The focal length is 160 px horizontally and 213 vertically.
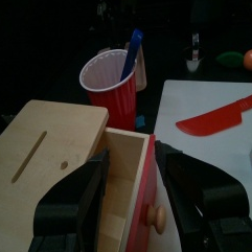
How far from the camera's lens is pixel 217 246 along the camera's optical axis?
0.064m

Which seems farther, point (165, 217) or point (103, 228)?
point (103, 228)

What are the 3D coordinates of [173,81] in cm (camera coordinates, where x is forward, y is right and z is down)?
(36.6, 10.7, -7.5)

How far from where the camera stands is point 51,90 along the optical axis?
474 mm

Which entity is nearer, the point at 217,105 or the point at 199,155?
the point at 199,155

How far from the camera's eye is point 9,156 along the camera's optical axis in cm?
19.7

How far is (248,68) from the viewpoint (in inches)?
12.71

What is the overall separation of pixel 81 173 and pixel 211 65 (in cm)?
37.5

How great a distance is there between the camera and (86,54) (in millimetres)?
558

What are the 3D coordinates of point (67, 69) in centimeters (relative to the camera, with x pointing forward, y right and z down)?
(52.2, -18.9, -13.7)

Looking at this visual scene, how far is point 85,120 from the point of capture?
0.202m

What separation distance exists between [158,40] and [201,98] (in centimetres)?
24.1

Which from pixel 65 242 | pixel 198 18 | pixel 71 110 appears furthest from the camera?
pixel 198 18

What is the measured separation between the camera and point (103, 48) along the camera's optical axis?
0.547 meters

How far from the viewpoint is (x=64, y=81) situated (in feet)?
1.588

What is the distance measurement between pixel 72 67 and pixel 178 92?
0.349 m

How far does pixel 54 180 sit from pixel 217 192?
0.488ft
